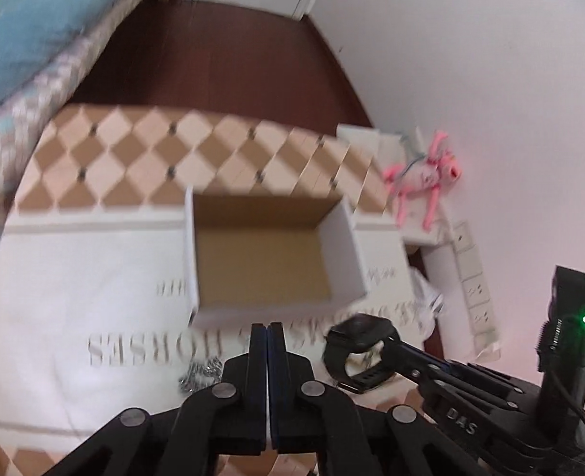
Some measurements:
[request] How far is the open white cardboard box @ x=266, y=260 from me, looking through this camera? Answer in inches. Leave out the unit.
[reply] 13.5
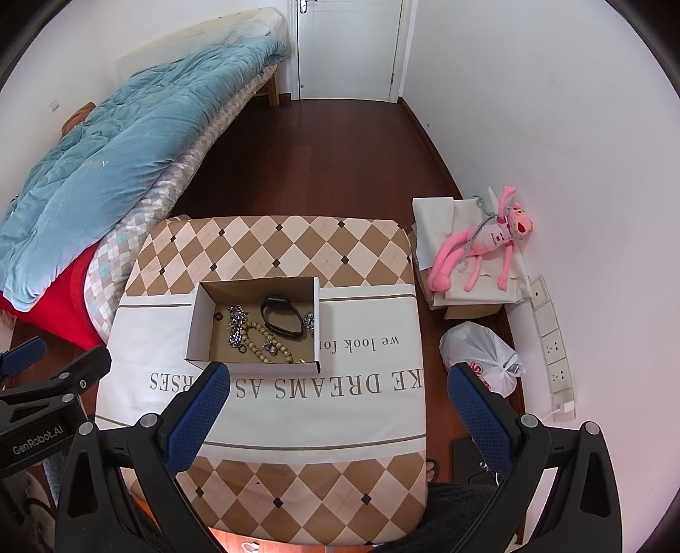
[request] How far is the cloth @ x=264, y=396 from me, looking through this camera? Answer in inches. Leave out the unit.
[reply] 13.4
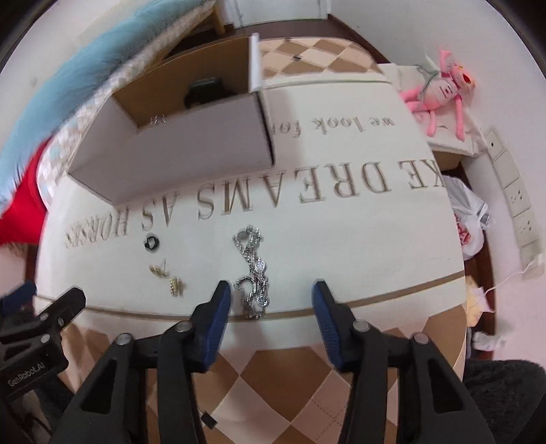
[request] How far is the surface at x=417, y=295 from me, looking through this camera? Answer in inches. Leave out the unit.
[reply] 4.5
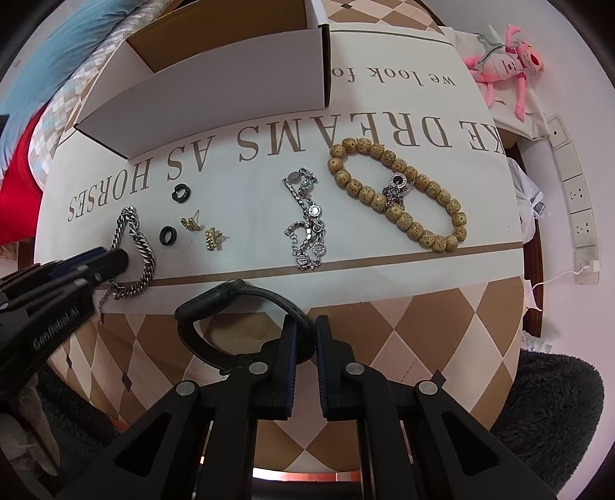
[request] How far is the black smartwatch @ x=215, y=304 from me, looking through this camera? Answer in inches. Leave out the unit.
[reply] 4.6
